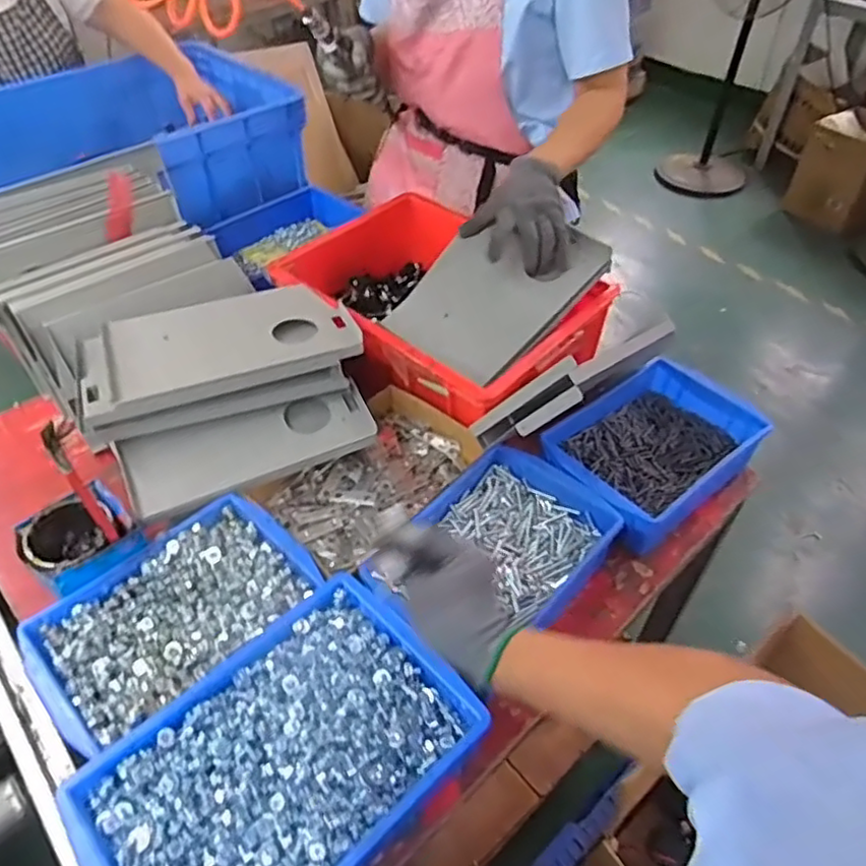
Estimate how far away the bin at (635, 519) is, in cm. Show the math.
Edge pixels: (623, 541), (765, 416)
Physical size ≈ 23.6 cm
Size in pixels = √((765 − 623)² + (541 − 416)²) = 189 px
Focal length ≈ 670 px
Distance from the camera = focal length × physical size ÷ size in pixels = 670 × 23.6 ÷ 189 = 83.7 cm
